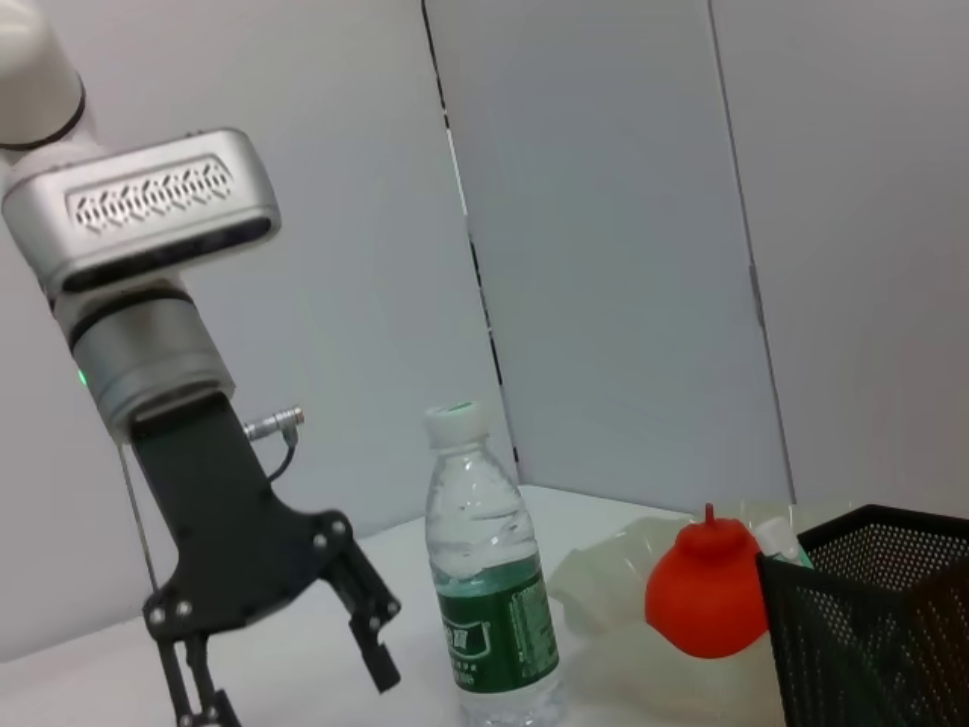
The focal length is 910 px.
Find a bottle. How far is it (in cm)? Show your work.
Pixel: (488, 568)
Opposite edges: (433, 579), (540, 558)
Apparent span = √((540 − 433)² + (579 − 558)²) = 109 px
True span ≈ 5.9 cm
Distance from the camera = focal length × true span ÷ apparent span = 910 × 5.9 ÷ 109 = 49.3 cm
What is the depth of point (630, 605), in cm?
58.8
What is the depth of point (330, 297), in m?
0.949
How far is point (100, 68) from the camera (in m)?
0.836
